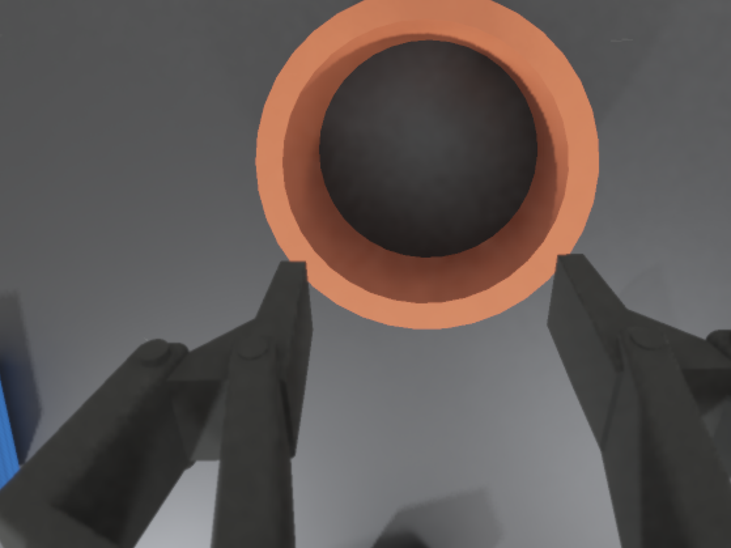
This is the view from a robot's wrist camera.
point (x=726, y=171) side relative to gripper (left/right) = right
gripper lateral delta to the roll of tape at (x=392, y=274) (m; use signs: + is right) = -0.005
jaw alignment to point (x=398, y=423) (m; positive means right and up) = -0.002, -0.106
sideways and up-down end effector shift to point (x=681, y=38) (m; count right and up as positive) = 0.088, 0.030
